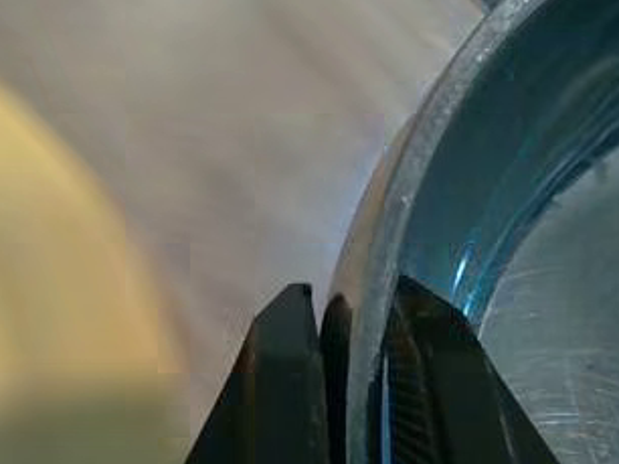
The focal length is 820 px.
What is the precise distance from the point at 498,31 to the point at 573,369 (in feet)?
0.198

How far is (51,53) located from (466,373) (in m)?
0.209

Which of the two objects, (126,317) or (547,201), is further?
(126,317)

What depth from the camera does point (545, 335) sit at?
13.4cm

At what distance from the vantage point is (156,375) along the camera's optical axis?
16.4 centimetres

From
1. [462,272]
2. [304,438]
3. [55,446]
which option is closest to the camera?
[304,438]

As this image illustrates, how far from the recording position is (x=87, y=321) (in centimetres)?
16.7

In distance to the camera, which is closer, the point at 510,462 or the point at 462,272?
the point at 510,462

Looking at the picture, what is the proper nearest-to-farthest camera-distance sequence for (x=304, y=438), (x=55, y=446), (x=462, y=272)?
(x=304, y=438) → (x=462, y=272) → (x=55, y=446)

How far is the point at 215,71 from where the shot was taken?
30.8 cm

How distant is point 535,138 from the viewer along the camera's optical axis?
13.1cm

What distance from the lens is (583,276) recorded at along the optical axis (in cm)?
13.7

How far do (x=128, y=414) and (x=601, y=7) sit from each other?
110 millimetres

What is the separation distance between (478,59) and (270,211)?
182mm

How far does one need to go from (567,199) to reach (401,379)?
6.9 cm

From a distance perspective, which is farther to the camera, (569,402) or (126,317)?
(126,317)

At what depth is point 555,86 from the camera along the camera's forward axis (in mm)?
127

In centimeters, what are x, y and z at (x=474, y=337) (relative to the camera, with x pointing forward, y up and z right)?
(8.4, -1.1, 1.7)

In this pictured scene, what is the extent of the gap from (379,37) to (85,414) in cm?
31.3

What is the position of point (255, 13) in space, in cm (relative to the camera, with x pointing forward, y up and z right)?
(35.9, 9.8, -2.4)

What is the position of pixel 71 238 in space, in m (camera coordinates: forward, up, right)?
(0.175, -0.001, -0.052)

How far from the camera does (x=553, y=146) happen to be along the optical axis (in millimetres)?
135

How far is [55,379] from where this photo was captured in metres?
0.160
